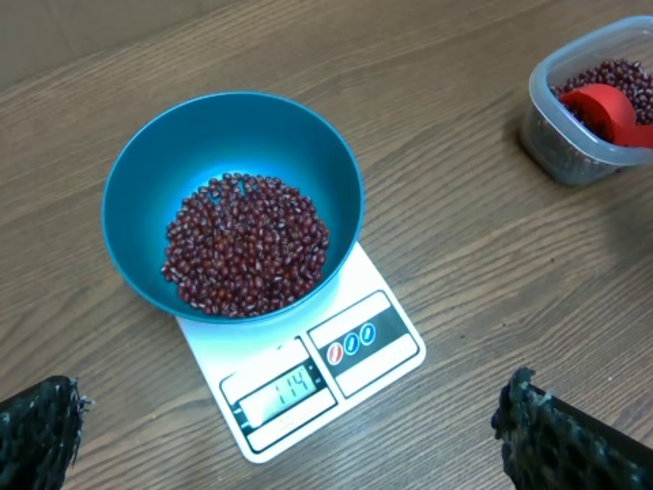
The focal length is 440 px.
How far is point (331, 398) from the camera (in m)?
0.314
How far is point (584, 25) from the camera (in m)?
0.489
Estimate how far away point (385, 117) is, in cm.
43.6
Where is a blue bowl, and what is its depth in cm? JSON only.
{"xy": [233, 204], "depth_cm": 34.4}
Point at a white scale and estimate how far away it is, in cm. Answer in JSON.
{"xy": [369, 342], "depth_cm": 32.8}
